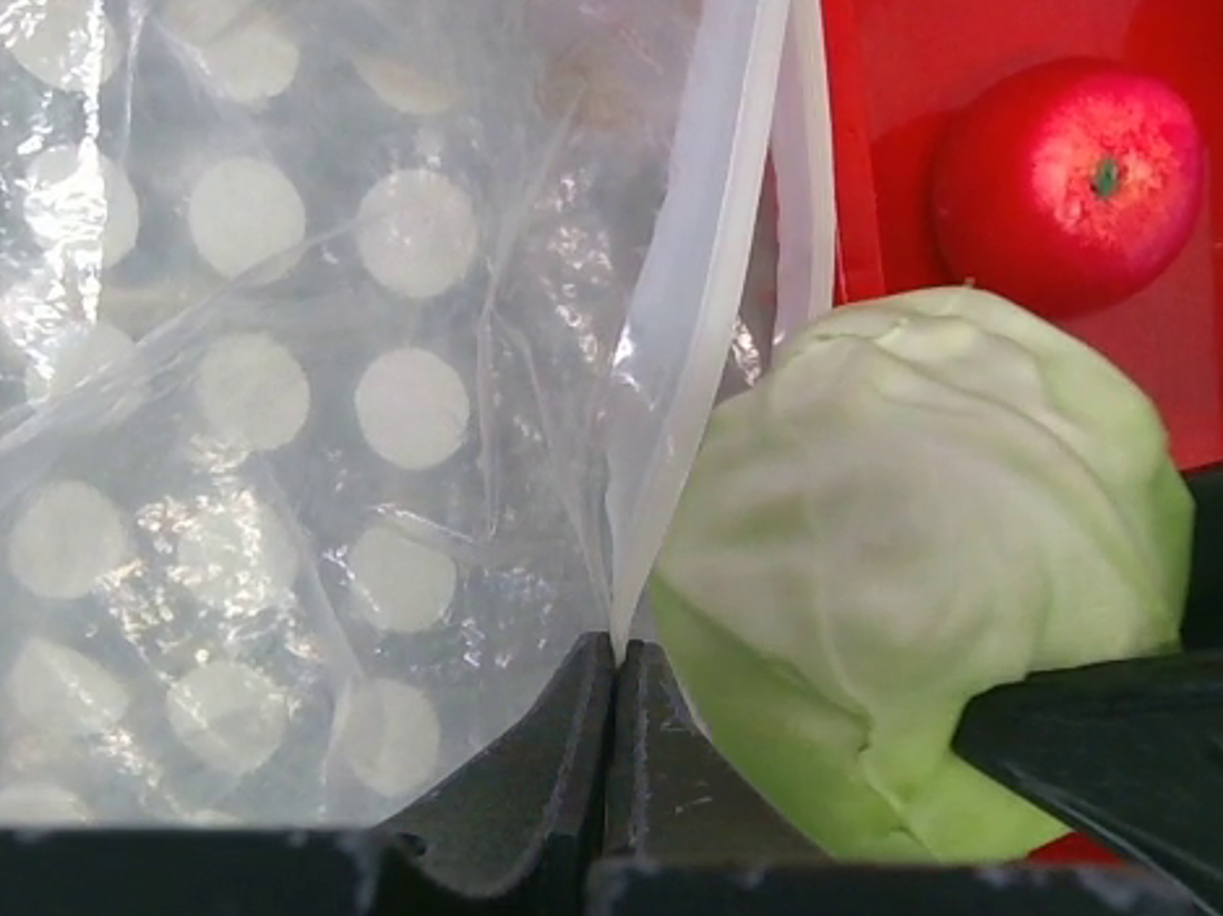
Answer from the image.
**Question:** The cabbage at x=940, y=510 is how far from the camera? Answer in a sentence.
**Answer:** The depth is 14.7 cm.

**Question:** Distance of the red fruit at x=1067, y=194 from the lens? Tell me briefly.
**Answer:** Close to 28.2 cm.

**Question:** What gripper opening do I need for the red fruit at x=1067, y=194? Answer in a sentence.
**Answer:** It measures about 7.4 cm.

**Question:** Give an estimate of the distance between the cabbage at x=940, y=510 and the red fruit at x=1067, y=194. Tell me briefly.
**Answer:** 17.9 cm or so.

